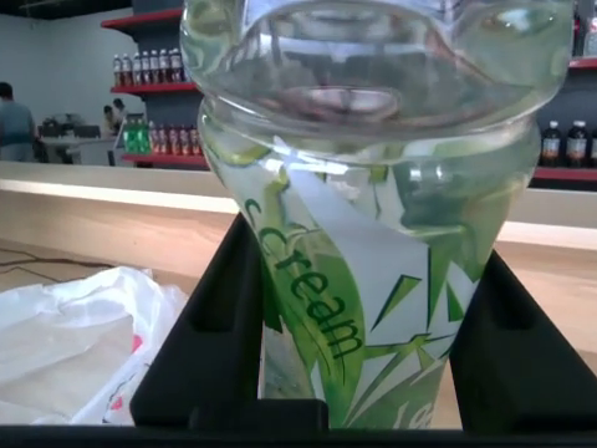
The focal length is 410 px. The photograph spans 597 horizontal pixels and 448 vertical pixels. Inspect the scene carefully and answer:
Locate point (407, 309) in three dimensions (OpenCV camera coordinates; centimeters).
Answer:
(2.1, 1.7, 7.9)

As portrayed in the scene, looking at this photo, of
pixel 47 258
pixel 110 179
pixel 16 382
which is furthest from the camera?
pixel 47 258

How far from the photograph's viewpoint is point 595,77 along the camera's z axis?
152.3cm

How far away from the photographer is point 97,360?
1.572 feet

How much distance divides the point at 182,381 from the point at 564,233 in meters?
0.36

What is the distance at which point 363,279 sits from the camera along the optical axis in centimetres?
7.6

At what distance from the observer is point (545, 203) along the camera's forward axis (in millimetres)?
407

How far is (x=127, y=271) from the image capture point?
465 mm

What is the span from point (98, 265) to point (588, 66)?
1.76 meters

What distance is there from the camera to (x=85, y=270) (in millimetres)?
747

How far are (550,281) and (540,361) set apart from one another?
0.46 m

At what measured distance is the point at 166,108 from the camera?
7.703 feet

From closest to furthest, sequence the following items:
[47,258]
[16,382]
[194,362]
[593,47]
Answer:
[194,362], [16,382], [47,258], [593,47]

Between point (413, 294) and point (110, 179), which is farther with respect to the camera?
point (110, 179)

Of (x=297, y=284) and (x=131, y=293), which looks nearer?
(x=297, y=284)

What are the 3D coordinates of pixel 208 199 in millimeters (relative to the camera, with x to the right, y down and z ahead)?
(-109, -29, 502)

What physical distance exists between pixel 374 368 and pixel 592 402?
39mm

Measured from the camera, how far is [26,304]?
472 mm

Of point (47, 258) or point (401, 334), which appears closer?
point (401, 334)

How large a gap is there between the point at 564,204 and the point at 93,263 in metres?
0.75

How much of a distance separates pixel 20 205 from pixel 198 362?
3.152 feet

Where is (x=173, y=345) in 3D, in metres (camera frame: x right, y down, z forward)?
(-0.023, 0.022, 0.075)

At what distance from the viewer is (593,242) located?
1.058ft
